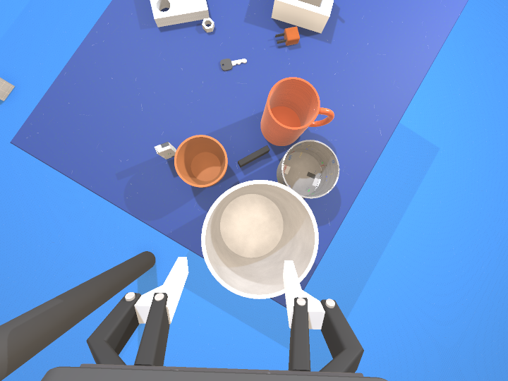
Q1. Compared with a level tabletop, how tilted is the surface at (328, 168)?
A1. around 87°

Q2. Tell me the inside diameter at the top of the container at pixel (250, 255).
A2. around 0.12 m

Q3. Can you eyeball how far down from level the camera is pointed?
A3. around 85°

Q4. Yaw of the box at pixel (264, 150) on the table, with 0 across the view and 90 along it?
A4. around 29°

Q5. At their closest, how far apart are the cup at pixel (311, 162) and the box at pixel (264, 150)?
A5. around 0.03 m

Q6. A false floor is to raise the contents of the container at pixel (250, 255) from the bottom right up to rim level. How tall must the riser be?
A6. around 0.16 m

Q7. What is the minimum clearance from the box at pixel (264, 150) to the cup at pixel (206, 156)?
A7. around 0.02 m

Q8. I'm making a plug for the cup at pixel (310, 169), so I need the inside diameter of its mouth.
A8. around 0.09 m

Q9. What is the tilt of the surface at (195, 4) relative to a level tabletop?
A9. around 0°

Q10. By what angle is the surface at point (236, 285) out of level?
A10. around 89°

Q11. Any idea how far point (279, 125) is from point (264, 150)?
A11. around 0.08 m

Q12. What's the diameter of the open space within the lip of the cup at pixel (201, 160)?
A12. around 0.07 m

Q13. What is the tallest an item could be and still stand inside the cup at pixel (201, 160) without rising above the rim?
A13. around 0.06 m

